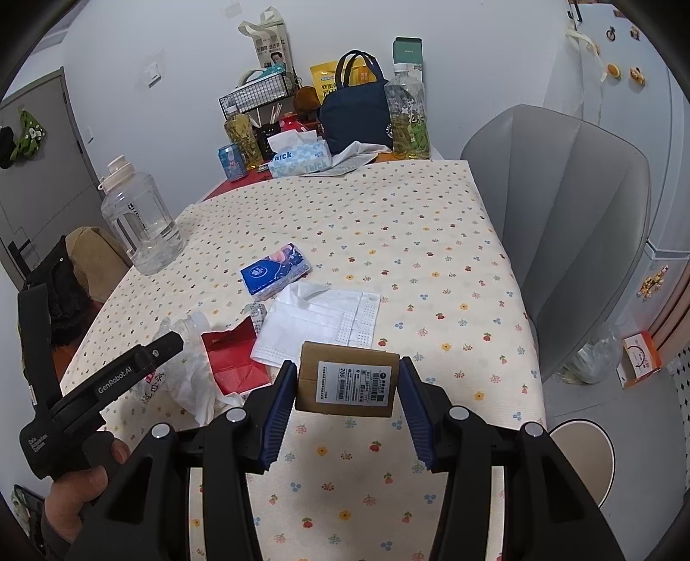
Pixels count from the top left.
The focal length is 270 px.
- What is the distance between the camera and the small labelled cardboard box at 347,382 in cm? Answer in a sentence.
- The z-distance from the camera to the small labelled cardboard box at 347,382 is 11.0 centimeters.
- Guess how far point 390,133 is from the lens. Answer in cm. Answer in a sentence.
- The depth of point 390,133 is 55.8 centimeters.
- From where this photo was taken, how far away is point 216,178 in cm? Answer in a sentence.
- The z-distance from the camera to point 216,178 is 103.7 centimeters.
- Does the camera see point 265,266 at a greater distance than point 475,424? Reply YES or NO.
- YES
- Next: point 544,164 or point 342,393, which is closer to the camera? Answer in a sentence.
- Of point 544,164 and point 342,393, the camera is closer to point 342,393.
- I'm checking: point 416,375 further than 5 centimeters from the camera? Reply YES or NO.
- YES
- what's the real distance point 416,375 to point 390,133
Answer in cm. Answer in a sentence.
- The vector from point 416,375 to point 390,133 has a length of 63.6 centimeters.
